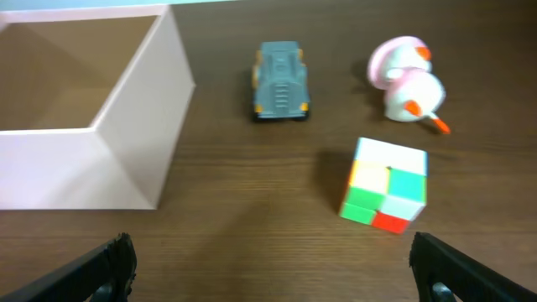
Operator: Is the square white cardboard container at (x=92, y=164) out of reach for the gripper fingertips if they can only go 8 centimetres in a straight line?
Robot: yes
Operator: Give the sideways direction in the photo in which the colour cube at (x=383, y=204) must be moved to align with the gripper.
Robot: left
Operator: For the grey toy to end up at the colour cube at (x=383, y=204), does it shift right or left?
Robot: right
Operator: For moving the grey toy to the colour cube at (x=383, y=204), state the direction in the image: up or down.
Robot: down
